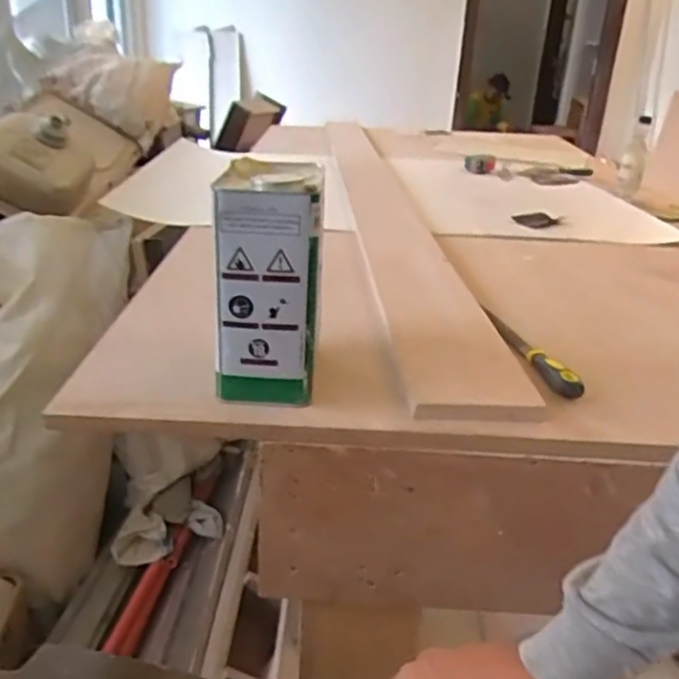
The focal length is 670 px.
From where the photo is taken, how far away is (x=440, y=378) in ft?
2.424

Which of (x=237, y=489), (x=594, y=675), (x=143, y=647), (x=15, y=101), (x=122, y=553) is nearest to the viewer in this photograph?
(x=594, y=675)

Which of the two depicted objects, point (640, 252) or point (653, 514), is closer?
point (653, 514)

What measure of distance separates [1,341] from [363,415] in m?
0.932

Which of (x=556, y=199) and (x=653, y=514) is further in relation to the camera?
(x=556, y=199)

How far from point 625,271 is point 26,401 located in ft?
3.884

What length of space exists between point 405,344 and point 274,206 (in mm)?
268

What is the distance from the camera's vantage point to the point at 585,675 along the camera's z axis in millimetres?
400

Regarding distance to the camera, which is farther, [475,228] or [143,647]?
[475,228]

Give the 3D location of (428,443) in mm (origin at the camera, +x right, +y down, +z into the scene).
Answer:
(91, 106, 686)

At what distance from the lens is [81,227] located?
1397mm

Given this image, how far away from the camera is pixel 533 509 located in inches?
28.23

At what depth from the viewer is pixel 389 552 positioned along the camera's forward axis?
744 mm

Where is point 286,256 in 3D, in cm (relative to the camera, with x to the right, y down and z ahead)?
(-5.2, -8.0, 64.4)

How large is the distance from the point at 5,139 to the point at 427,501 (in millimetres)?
1849

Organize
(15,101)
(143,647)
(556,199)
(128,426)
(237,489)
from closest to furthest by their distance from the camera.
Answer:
(128,426), (143,647), (237,489), (556,199), (15,101)

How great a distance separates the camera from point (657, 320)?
1.064m

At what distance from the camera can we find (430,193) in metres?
1.843

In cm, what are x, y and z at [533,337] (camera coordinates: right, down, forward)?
(26.7, -0.3, 94.0)

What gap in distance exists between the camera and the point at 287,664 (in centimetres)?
102.0

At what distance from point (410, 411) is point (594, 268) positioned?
0.714 m

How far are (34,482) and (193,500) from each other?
1.244 ft

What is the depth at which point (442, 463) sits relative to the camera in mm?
694
